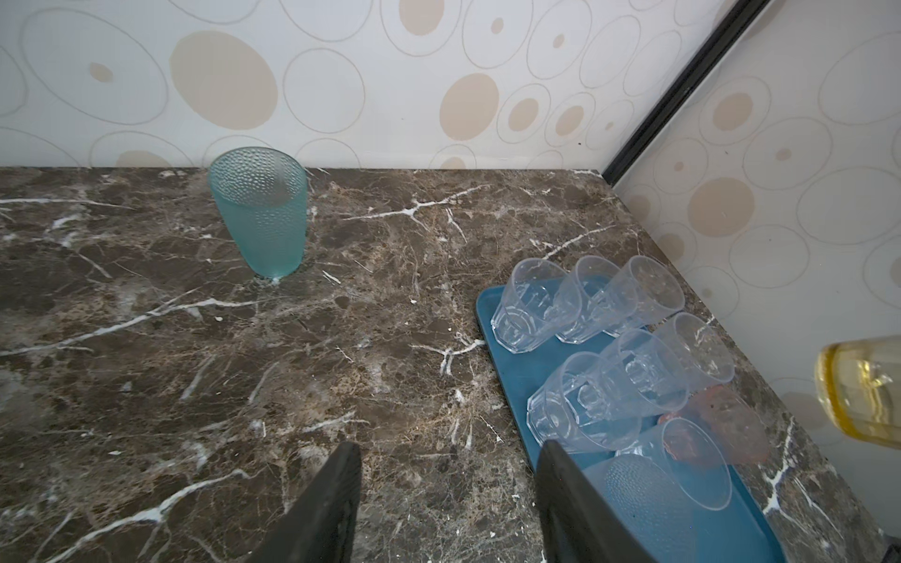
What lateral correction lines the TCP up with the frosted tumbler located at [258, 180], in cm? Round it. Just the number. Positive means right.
-19
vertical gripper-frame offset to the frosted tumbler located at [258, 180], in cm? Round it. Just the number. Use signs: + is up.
3
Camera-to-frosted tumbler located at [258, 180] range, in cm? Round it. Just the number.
32
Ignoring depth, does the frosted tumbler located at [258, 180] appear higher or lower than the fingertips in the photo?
higher
